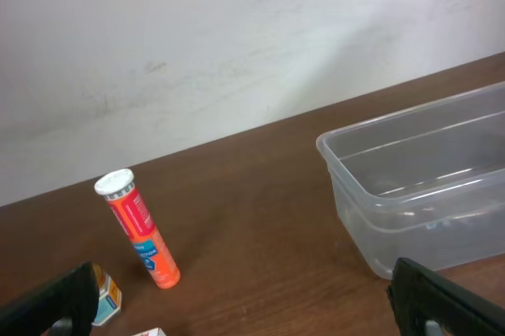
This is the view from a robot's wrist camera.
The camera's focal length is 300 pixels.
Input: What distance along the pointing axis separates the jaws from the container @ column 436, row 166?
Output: About 9.6 inches, forward only.
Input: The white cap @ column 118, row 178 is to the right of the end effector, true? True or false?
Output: False.
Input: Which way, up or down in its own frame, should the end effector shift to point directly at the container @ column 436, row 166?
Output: Move down.
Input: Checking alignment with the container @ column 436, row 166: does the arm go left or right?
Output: Right, as far as I can tell.
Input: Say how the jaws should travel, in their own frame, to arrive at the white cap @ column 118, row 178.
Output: Move 4.4 inches left, 2.0 inches down and 6.4 inches forward.
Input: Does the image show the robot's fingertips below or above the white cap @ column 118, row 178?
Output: The robot's fingertips appear below the white cap @ column 118, row 178 in the image.
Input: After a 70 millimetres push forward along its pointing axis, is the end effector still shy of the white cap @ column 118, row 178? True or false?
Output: True.
